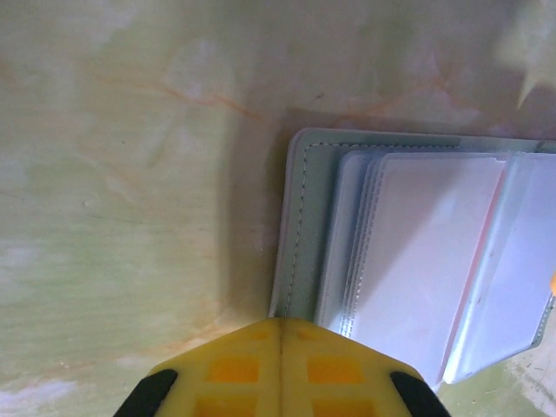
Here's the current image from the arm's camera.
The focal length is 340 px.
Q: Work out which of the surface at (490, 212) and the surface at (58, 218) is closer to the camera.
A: The surface at (58, 218)
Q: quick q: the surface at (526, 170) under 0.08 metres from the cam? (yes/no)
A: No
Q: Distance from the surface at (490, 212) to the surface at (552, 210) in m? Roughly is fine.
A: Roughly 0.04 metres
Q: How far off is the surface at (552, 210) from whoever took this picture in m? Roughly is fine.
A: Roughly 0.14 metres
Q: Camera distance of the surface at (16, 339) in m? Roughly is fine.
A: Roughly 0.07 metres
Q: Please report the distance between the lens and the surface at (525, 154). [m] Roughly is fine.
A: Roughly 0.12 metres
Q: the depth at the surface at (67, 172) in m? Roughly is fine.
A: Roughly 0.06 metres
